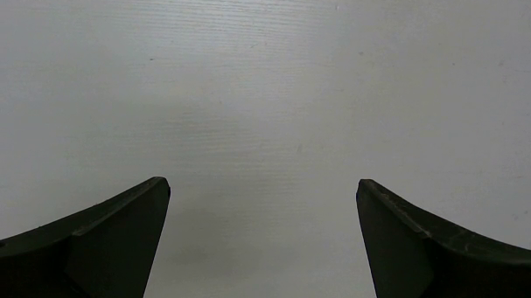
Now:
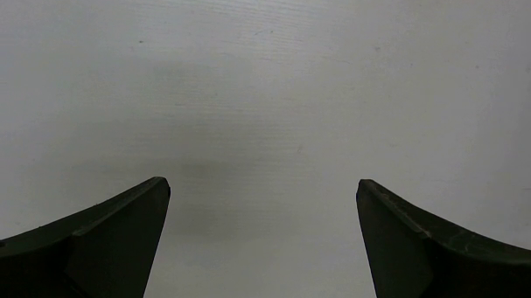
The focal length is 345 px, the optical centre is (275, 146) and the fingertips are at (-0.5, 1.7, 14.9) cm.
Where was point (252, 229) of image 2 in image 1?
[259, 232]
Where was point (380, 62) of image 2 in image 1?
[365, 65]
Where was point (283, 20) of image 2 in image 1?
[275, 33]
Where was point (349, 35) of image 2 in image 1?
[335, 42]
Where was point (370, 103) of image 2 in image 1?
[360, 103]
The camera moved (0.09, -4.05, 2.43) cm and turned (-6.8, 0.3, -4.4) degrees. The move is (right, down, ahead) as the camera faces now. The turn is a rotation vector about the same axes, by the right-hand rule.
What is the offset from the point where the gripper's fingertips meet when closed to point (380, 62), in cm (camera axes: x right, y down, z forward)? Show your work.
Match in image 1: (365, 65)
Lens distortion: small
Without the rotation = (365, 65) rotated by (6.8, -0.3, 4.4) degrees = (374, 28)
Parallax in y = 28 - 62 = -34 px
Pixels from centre = 28 - 146 = -118 px
Depth = (focal length * move down - pixels from centre * move ahead) / parallax = (345 * (-4.05) - (-118) * 2.43) / (-34) = (-1397.25 - (-286.74)) / (-34) = -1110.51 / (-34) = 32.7 cm
Right of the camera = (x - centre x) * depth / focal length = (380 - 275) * 32.7 / 345 = 10.0 cm
Down from the camera = (y - centre y) * depth / focal length = (62 - 146) * 32.7 / 345 = -8.0 cm
From the fingertips = (right, down, depth) - fingertips = (10.0, -8.0, 32.7) - (-0.5, 1.7, 14.9) = (10.5, -9.7, 17.8) cm
Between the fingers? no
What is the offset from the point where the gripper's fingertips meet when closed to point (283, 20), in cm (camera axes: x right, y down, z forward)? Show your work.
Match in image 1: (275, 33)
Lens distortion: small
Without the rotation = (275, 33) rotated by (6.8, -0.3, 4.4) degrees = (284, -14)
Parallax in y = -14 - 20 = -34 px
Pixels from centre = -14 - 146 = -160 px
Depth = (focal length * move down - pixels from centre * move ahead) / parallax = (345 * (-4.05) - (-160) * 2.43) / (-34) = (-1397.25 - (-388.8)) / (-34) = -1008.45 / (-34) = 29.7 cm
Right of the camera = (x - centre x) * depth / focal length = (283 - 275) * 29.7 / 345 = 0.7 cm
Down from the camera = (y - centre y) * depth / focal length = (20 - 146) * 29.7 / 345 = -10.8 cm
From the fingertips = (right, down, depth) - fingertips = (0.7, -10.8, 29.7) - (-0.5, 1.7, 14.9) = (1.2, -12.5, 14.8) cm
Between the fingers? no
